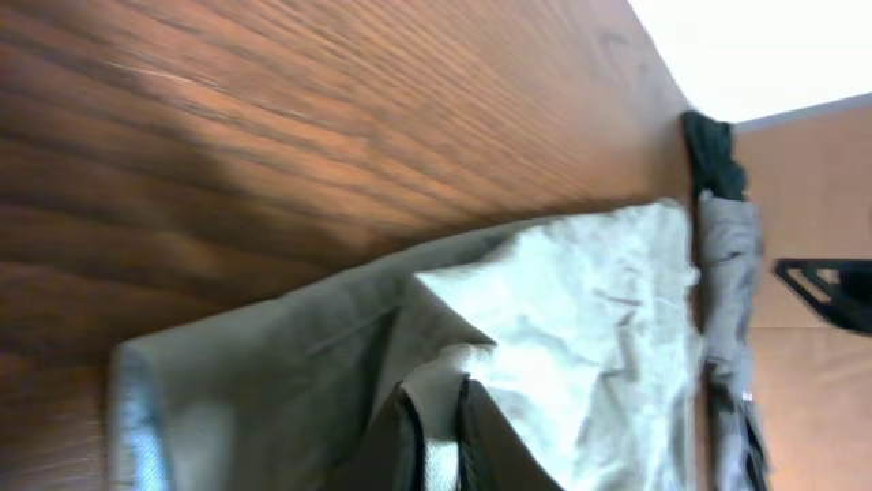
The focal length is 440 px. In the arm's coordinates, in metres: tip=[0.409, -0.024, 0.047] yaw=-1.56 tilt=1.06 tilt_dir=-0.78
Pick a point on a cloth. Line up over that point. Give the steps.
Cloth: pixel (250, 389)
Spot straight below the gripper: (302, 385)
Error right in the image ≈ -0.015 m
Error up in the image ≈ 0.000 m
Image right, in the arm's axes = (cos(yaw), sin(yaw)) = (cos(-1.56), sin(-1.56)) = (0.011, -1.000)
Image up, in the arm's axes = (-sin(yaw), cos(yaw)) = (1.000, 0.011)
Move = error right × image right + error up × image up = -0.015 × (0.011, -1.000) + 0.000 × (1.000, 0.011) = (0.000, 0.015) m
Target = tip + move = (0.409, -0.024) + (0.000, 0.015) = (0.409, -0.009) m
Length of the move = √(0.000² + 0.015²) = 0.015 m
Lined up before moving (within 0.02 m)? 0.015 < 0.02, so yes
